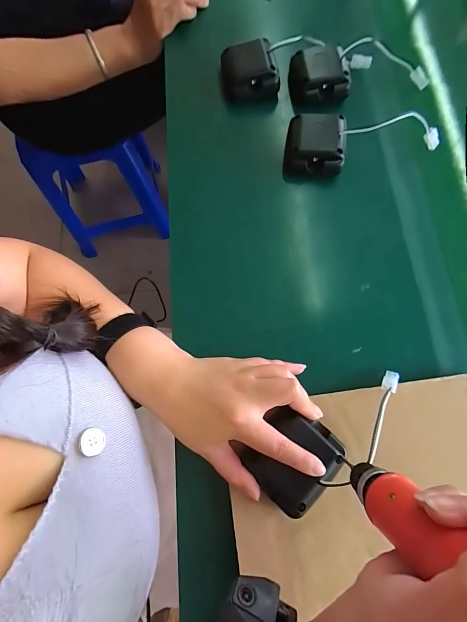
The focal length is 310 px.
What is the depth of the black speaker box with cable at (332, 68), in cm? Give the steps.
Edge pixels: (289, 96), (422, 69)
Physical span ≈ 17.3 cm
Span in the image = √((422 - 289)² + (96 - 69)²) = 136 px
Distance from the camera = focal length × physical span / span in the image = 310 × 17.3 / 136 = 39.4 cm
